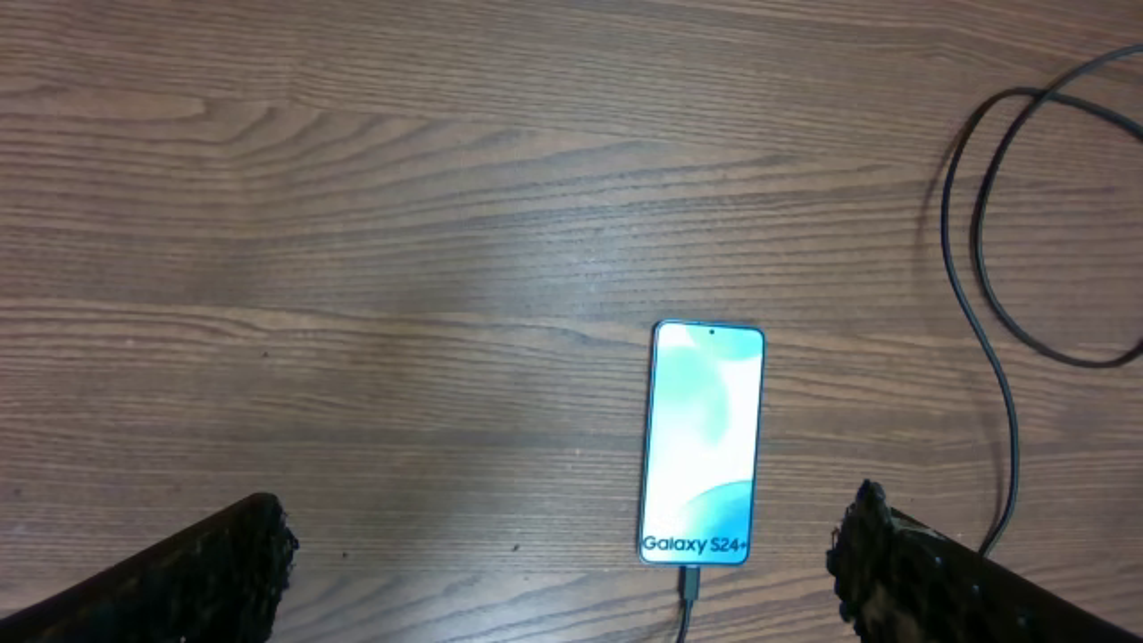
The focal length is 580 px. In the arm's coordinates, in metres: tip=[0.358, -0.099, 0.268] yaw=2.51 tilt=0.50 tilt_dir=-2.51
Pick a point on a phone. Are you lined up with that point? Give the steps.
Phone: at (708, 356)
Spot straight below the gripper: (499, 384)
Error right in the image ≈ 0.134 m
Error up in the image ≈ 0.019 m
Image right, in the arm's axes = (cos(yaw), sin(yaw)) = (cos(2.51), sin(2.51)) = (-0.807, 0.590)
Image up, in the arm's axes = (-sin(yaw), cos(yaw)) = (-0.590, -0.807)
Move = error right · image right + error up · image up = 0.134 · (-0.807, 0.590) + 0.019 · (-0.590, -0.807) = (-0.119, 0.064) m
Target = tip + move = (0.358, -0.099) + (-0.119, 0.064) = (0.239, -0.035) m
Length of the move = √((-0.119)² + 0.064²) = 0.135 m
Lined up (within 0.02 m)? 0.135 ≥ 0.02, so no
